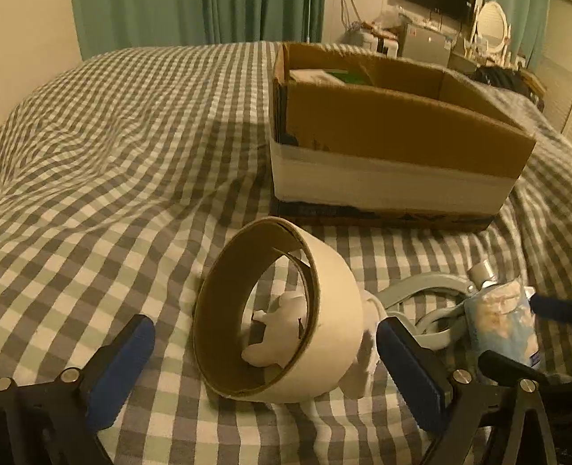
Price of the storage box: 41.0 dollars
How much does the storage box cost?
The storage box costs 41.0 dollars.
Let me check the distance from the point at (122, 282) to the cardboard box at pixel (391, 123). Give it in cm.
about 17.1cm
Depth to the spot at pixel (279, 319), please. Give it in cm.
about 12.8cm
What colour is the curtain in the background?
The curtain is green.
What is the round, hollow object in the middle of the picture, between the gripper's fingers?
A wide cream-coloured ring
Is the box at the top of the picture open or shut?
The box is open at the top.
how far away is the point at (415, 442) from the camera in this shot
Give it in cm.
about 10.8cm
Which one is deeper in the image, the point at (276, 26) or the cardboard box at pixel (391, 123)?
the point at (276, 26)
